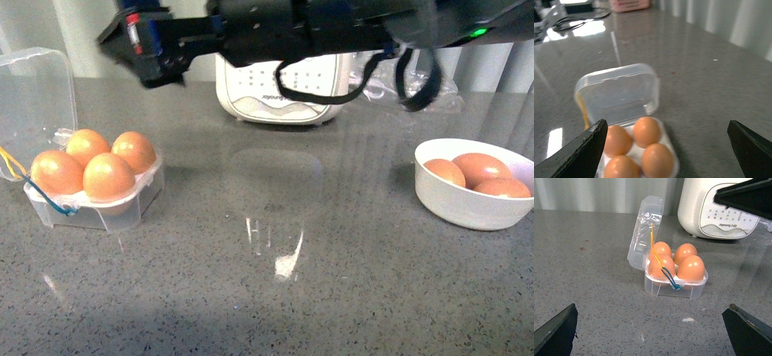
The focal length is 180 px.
estimated depth of the box at column 675, row 290 = 276 mm
sideways move to the box at column 675, row 290 = 54 mm to the right
